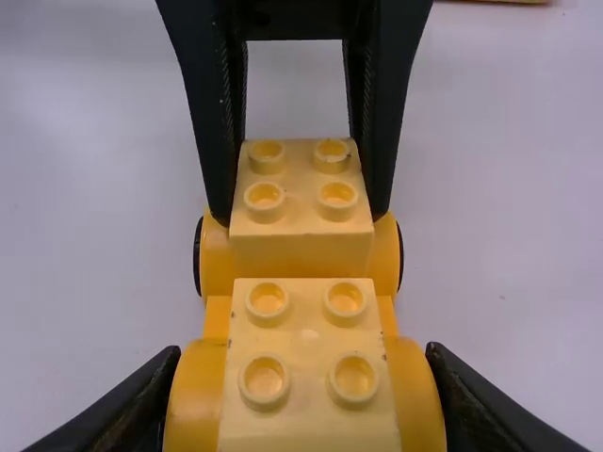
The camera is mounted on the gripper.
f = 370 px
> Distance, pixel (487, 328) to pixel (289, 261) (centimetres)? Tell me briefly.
Straight-line distance, pixel (487, 328) to pixel (289, 261): 7.4 cm.
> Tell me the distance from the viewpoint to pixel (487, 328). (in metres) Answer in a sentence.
The estimated depth of pixel (487, 328) from the camera is 0.120 m.
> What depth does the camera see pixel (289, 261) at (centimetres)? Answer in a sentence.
The distance from the camera to pixel (289, 261) is 9.2 cm.
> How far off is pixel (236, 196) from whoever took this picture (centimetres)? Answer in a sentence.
Seen from the camera, pixel (236, 196) lies at a depth of 9.5 cm.
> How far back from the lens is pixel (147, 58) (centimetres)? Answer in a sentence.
Seen from the camera, pixel (147, 58) lies at a depth of 23.7 cm.
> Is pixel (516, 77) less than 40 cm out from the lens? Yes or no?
Yes
